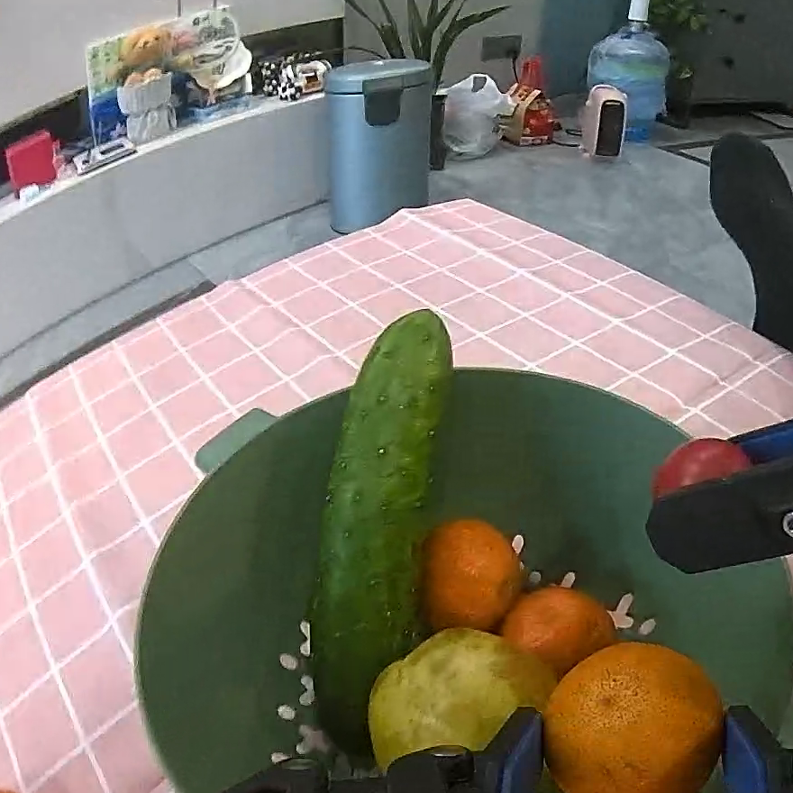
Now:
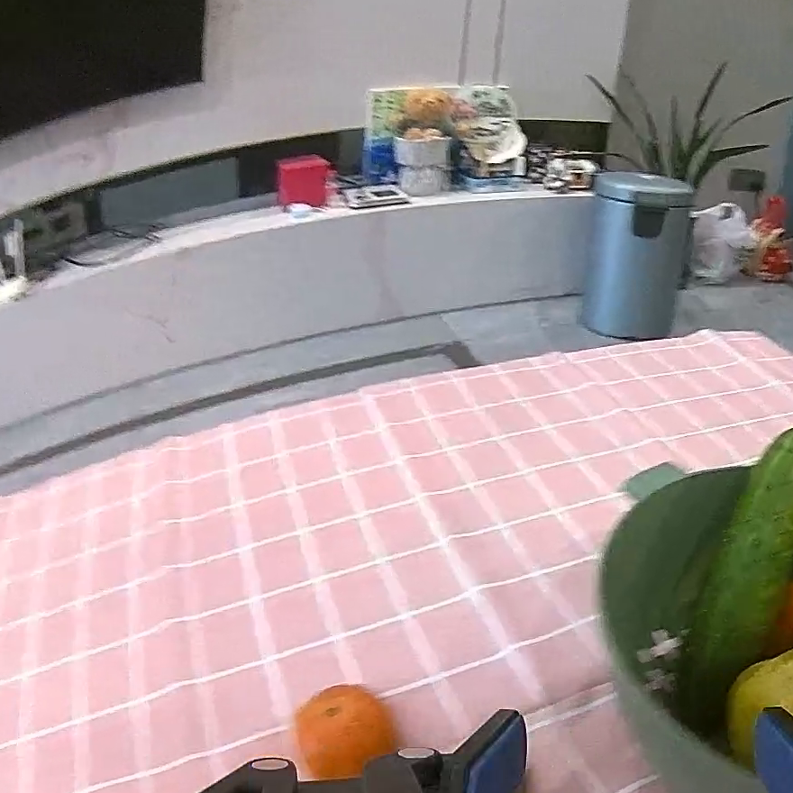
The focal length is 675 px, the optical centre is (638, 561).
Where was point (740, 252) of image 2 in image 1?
[497, 121]
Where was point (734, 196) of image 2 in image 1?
[487, 65]
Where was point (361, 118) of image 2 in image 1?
[84, 78]
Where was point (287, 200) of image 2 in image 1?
[17, 186]
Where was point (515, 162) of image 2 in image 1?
[244, 81]
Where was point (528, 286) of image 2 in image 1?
[274, 204]
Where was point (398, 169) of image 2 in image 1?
[125, 120]
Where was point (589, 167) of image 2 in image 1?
[322, 66]
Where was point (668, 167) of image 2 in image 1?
[408, 48]
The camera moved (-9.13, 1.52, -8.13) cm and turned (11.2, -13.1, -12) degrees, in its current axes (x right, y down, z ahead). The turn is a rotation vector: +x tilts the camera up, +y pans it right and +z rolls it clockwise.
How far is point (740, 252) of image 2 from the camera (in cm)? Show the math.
Same point in image 1: (497, 121)
Lens distortion: too large to triangulate
Estimated depth: about 203.2 cm
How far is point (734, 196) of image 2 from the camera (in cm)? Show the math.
Same point in image 1: (487, 65)
Lens distortion: too large to triangulate
Estimated depth: about 215.5 cm
